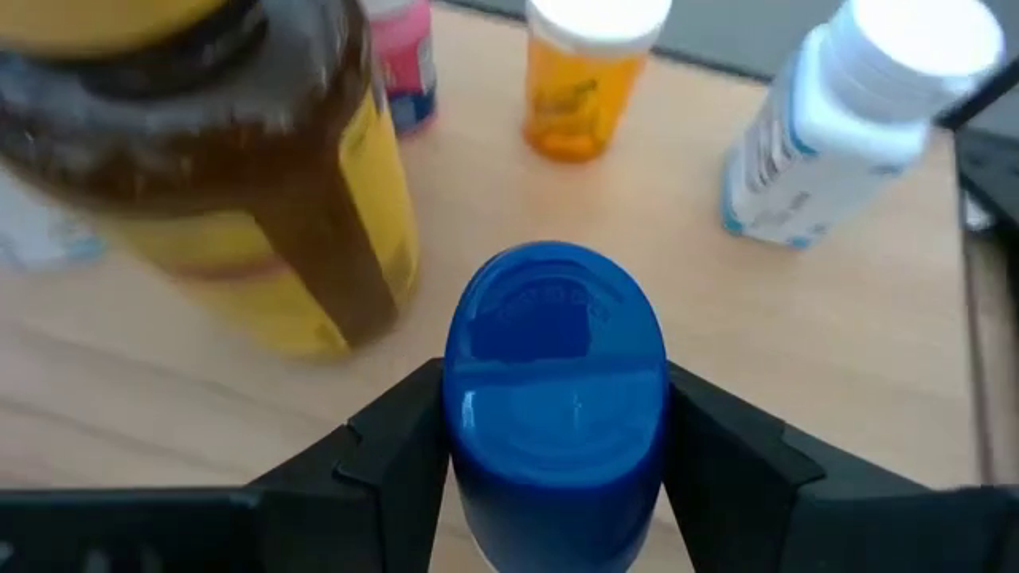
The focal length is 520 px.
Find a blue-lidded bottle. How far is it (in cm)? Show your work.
Pixel: (554, 397)
Opposite edges: (443, 407), (664, 407)
Apparent span = 664 - 443 = 221 px
Physical span: about 3.7 cm
Distance from the camera = focal length * physical span / apparent span = 520 * 3.7 / 221 = 8.7 cm
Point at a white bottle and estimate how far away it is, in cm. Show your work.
Pixel: (843, 110)
Opposite edges: (790, 57), (910, 167)
Apparent span = sqrt((910 - 790)^2 + (167 - 57)^2) = 163 px
Physical span: about 4.9 cm
Distance from the camera = focal length * physical span / apparent span = 520 * 4.9 / 163 = 15.6 cm
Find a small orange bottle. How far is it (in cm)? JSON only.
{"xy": [581, 80], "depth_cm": 16.8}
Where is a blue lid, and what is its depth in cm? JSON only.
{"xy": [462, 397], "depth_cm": 8.6}
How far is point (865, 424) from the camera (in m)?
0.176
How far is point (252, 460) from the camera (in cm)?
20.4
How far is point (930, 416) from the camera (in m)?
0.178
